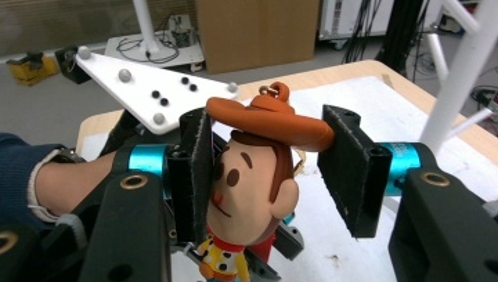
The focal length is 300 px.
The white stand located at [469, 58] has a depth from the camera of 0.7 ft.
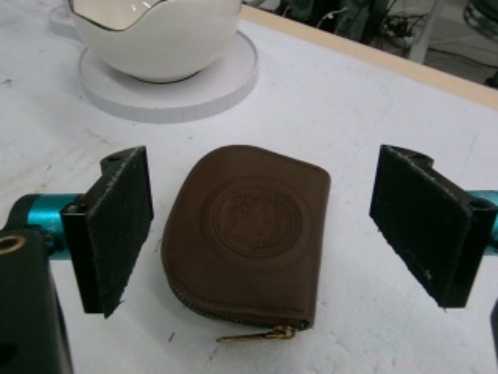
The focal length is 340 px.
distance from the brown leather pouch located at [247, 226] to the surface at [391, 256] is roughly 0.3 ft
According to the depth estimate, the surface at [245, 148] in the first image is 0.3 ft from the camera.
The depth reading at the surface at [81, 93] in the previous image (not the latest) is 6.1 ft.
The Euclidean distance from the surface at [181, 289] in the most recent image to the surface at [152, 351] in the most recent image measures 0.1 ft.
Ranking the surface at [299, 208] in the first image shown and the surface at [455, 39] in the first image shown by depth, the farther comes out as the surface at [455, 39] in the first image shown.
